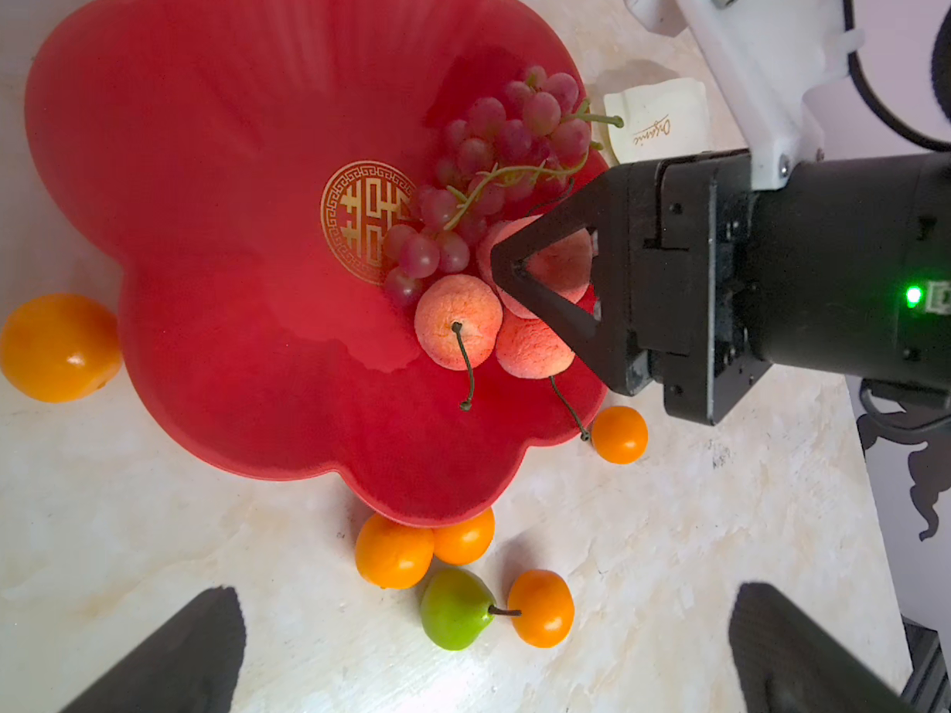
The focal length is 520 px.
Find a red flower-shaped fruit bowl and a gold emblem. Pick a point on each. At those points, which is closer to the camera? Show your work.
Red flower-shaped fruit bowl: pixel (307, 31), depth: about 23.3 cm
Gold emblem: pixel (369, 192), depth: about 25.7 cm
Compare the depths: 23.3 < 25.7
Answer: red flower-shaped fruit bowl
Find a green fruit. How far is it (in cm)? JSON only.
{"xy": [456, 604], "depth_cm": 22.6}
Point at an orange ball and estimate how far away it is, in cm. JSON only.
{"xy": [59, 356], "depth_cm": 15.9}
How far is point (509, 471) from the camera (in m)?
0.220
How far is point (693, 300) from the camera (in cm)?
13.1
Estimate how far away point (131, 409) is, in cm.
19.0
